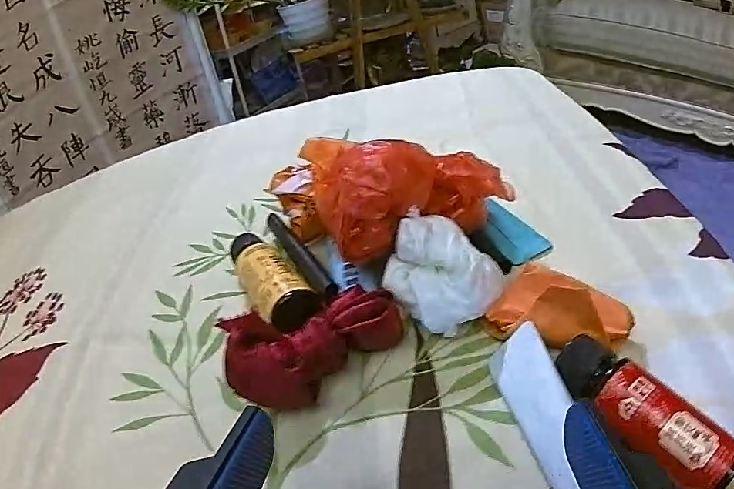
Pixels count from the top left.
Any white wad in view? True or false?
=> true
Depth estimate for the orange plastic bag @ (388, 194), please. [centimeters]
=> 17.4
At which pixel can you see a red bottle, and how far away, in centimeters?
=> (664, 421), 12.2 cm
